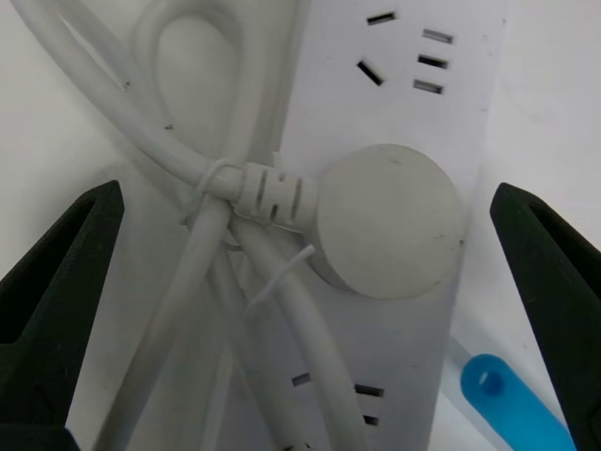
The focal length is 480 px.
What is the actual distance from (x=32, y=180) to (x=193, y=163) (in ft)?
0.226

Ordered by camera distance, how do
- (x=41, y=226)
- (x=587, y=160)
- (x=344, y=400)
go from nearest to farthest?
(x=344, y=400)
(x=41, y=226)
(x=587, y=160)

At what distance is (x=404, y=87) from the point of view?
106 mm

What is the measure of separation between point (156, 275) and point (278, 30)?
0.269ft

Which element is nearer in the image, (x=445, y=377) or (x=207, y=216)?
(x=207, y=216)

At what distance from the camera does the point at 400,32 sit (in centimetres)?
10.7

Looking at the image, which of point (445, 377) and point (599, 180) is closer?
point (445, 377)

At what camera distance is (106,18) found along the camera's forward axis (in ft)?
0.446

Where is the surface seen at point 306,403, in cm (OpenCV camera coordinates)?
(0.1, 3.6, 9.8)

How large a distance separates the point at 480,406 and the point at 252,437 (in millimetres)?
66

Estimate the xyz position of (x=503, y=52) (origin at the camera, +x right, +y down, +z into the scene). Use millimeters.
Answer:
(65, -56, 159)

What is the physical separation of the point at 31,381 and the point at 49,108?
91 mm

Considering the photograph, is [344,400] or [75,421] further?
[75,421]

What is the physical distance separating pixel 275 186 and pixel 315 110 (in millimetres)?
23

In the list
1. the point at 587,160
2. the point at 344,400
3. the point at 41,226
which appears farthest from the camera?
the point at 587,160

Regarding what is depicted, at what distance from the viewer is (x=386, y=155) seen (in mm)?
91

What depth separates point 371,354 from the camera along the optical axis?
0.104 metres

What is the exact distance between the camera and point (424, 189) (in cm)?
9.3

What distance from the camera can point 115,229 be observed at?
0.109 metres

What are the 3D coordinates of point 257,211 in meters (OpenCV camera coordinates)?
(-0.008, -0.003, 0.089)

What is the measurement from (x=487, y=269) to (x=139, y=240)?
0.105m

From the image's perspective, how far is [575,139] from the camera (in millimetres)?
163

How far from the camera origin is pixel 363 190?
3.56 inches
